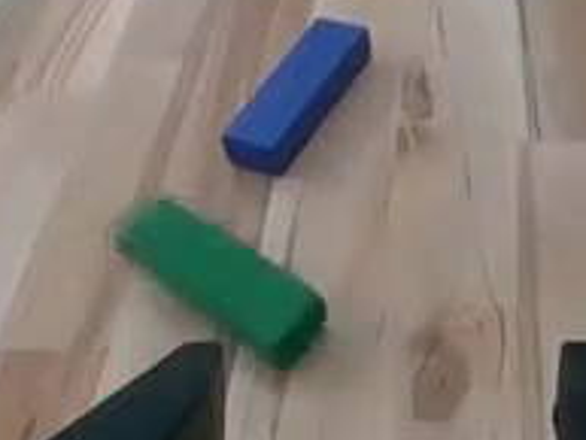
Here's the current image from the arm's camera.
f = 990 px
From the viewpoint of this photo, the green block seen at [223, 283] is 32cm away.
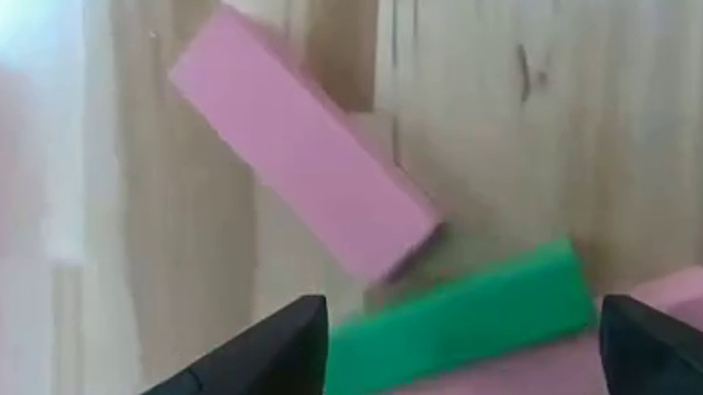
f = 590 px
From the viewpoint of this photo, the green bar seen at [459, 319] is 11cm away.
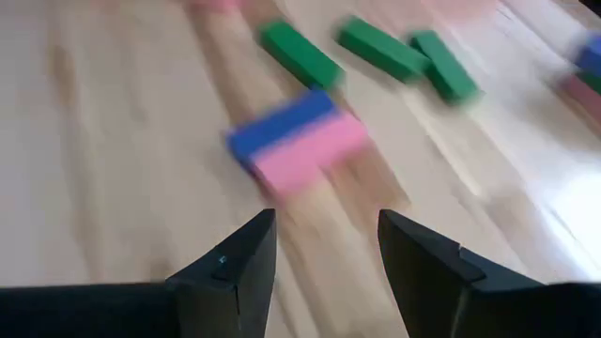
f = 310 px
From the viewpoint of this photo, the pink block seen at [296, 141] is 19cm away.
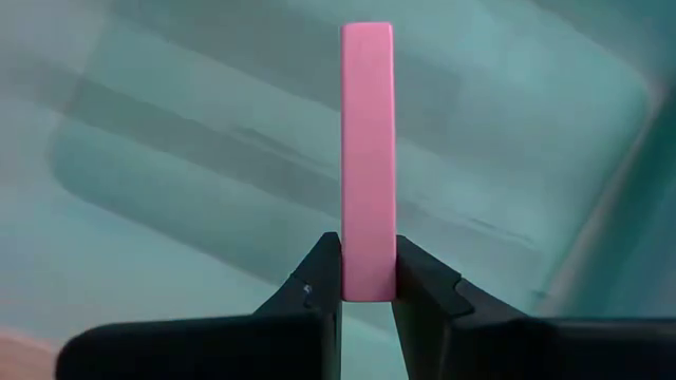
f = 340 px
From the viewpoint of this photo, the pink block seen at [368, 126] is 9cm away.
